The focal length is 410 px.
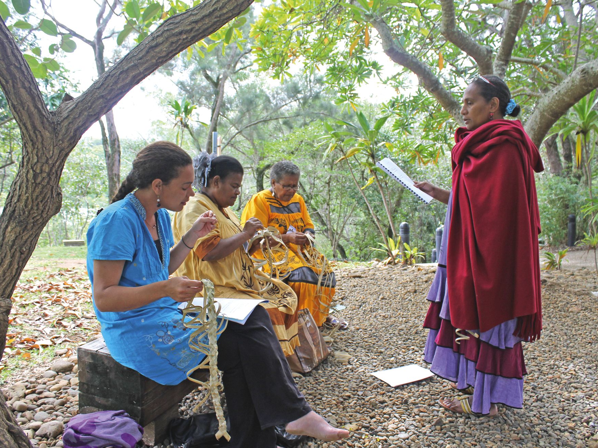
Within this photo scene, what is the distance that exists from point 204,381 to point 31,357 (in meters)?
1.73

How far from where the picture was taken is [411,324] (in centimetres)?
376

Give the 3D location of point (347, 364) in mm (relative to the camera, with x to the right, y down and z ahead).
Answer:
(350, 1017, 2957)

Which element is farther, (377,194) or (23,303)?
(377,194)

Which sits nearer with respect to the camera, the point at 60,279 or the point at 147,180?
the point at 147,180

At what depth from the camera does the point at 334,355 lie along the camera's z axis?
3089 mm

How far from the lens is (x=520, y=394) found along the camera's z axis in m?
2.06

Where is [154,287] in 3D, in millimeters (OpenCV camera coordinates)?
(-580, 253, 1631)

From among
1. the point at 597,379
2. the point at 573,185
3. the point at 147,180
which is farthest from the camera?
the point at 573,185

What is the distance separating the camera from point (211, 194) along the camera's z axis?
101 inches

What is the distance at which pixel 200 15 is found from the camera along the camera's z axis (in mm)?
1665

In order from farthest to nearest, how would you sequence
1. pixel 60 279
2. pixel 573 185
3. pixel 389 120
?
pixel 389 120
pixel 573 185
pixel 60 279

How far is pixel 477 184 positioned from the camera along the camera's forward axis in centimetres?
207

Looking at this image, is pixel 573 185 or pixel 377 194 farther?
pixel 377 194

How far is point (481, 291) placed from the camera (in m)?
2.02

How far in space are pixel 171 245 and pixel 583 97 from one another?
13.7 feet

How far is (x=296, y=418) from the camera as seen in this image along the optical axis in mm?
1778

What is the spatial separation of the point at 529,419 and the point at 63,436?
2.26 m

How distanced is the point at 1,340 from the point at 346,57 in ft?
15.8

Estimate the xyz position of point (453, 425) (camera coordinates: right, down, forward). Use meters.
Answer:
(0.80, 1.04, 2.12)

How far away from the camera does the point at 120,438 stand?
1.68 meters

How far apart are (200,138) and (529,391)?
429 inches

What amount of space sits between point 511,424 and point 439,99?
10.9 ft
